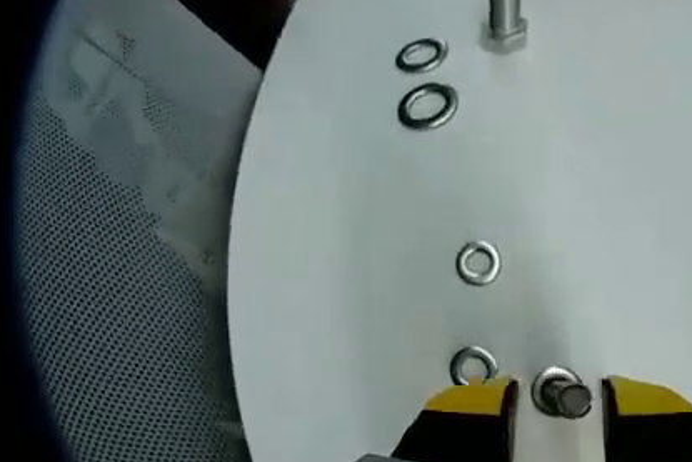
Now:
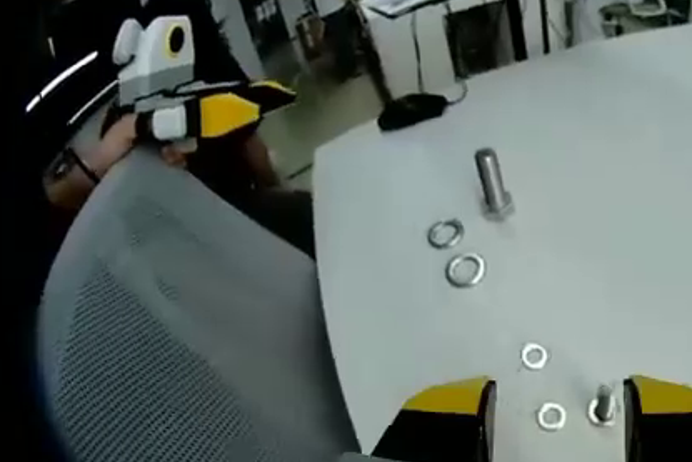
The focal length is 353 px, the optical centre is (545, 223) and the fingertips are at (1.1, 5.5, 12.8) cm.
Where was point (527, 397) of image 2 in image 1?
[452, 327]
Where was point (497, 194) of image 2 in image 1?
[508, 15]
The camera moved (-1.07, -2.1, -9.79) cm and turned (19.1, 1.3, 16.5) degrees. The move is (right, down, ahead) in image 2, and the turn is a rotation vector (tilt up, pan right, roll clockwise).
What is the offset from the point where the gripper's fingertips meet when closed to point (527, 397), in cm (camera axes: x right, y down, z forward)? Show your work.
Match in image 1: (452, 327)
Lens distortion: too large to triangulate
Depth ≈ 21.4 cm
Right of the camera ≈ -1.2 cm
Down from the camera ≈ 11.6 cm
From the fingertips = (right, down, depth) − fingertips = (-1.2, 11.6, 21.4) − (1.1, 5.5, 12.8) = (-2.3, 6.1, 8.6) cm
Would closing now pinch that exact spot? no
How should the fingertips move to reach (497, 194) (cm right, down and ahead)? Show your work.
Match in image 1: (508, 15)
Lens distortion: too large to triangulate
Depth ≈ 31.6 cm
Right of the camera = (x − centre x) × depth ÷ focal length = (497 − 545) × 31.6 ÷ 353 = -4.3 cm
Down from the camera = (y − centre y) × depth ÷ focal length = (194 − 223) × 31.6 ÷ 353 = -2.6 cm
From the fingertips = (right, down, depth) − fingertips = (-4.3, -2.6, 31.6) − (1.1, 5.5, 12.8) = (-5.4, -8.1, 18.8) cm
Would closing now pinch that exact spot? no
